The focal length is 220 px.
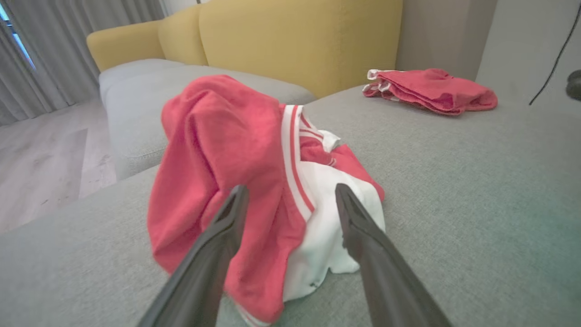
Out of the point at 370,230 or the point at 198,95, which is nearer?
the point at 370,230

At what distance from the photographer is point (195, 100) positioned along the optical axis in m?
0.125

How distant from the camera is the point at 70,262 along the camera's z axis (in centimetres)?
17.6

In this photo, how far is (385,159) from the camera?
244 millimetres

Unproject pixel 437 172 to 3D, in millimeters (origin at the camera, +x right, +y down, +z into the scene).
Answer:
(148, 0, 220)

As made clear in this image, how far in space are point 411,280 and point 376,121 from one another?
0.302 meters

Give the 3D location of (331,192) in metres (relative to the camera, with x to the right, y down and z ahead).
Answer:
(0.028, 0.013, 0.153)

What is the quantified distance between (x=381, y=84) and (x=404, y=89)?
1.76 inches

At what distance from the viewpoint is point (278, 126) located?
0.149m

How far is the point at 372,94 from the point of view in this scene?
0.420 metres

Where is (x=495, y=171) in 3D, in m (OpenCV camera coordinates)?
(0.209, -0.001, 0.219)

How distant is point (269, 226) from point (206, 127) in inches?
2.56

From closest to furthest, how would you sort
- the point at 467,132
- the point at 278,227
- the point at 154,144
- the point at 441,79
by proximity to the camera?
1. the point at 278,227
2. the point at 467,132
3. the point at 441,79
4. the point at 154,144

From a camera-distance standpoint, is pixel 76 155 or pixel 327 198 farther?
pixel 76 155

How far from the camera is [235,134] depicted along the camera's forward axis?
12.5cm

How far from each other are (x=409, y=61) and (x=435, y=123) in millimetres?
572

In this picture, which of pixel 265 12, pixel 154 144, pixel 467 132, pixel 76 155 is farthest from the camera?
pixel 76 155

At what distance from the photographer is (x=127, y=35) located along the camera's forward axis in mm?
1963

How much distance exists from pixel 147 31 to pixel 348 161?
2.662 meters

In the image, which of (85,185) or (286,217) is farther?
(85,185)

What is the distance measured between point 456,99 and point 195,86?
344 mm

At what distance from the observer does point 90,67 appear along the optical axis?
2522 mm

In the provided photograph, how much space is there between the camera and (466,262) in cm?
14.8
